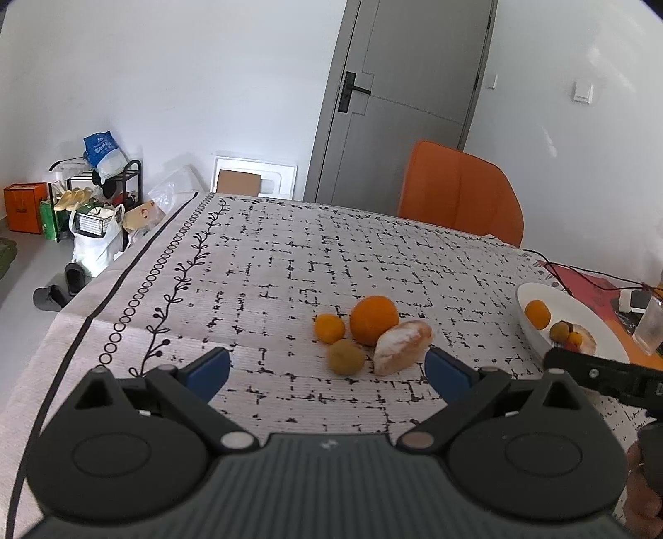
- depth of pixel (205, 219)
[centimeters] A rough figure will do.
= 40
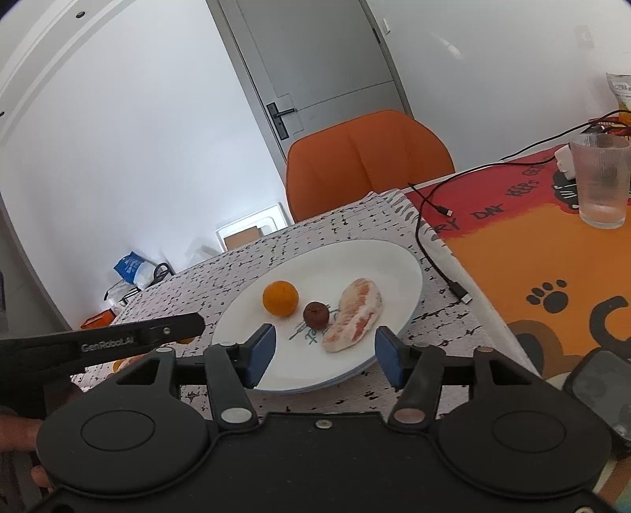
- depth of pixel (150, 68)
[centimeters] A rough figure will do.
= 134
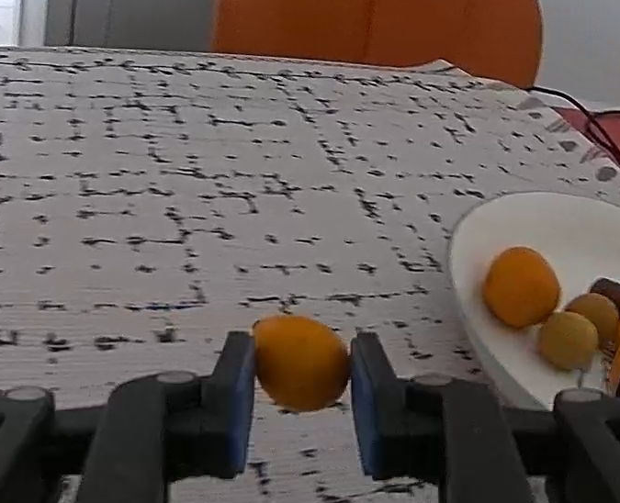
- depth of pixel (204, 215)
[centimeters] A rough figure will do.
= 34
